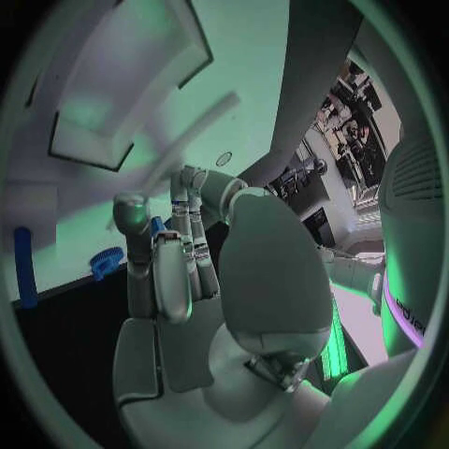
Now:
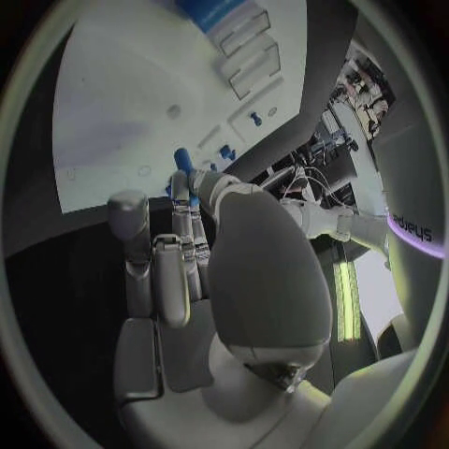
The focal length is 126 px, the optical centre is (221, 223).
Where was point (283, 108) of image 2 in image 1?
[242, 149]
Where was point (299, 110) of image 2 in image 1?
[270, 148]
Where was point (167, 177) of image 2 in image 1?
[87, 263]
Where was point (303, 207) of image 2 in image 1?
hidden
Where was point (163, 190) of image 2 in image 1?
[90, 271]
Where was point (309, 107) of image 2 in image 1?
[283, 141]
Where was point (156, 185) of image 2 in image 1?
[77, 271]
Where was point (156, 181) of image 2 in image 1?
[74, 270]
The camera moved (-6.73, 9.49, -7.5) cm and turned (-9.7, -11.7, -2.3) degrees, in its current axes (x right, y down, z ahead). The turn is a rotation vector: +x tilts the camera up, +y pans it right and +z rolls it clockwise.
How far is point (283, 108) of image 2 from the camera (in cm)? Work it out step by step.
Match in image 1: (242, 149)
Lens distortion: too large to triangulate
Depth ~ 20.8 cm
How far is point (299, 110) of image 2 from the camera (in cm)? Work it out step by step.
Match in image 1: (270, 148)
Lens distortion: too large to triangulate
Depth ~ 24.3 cm
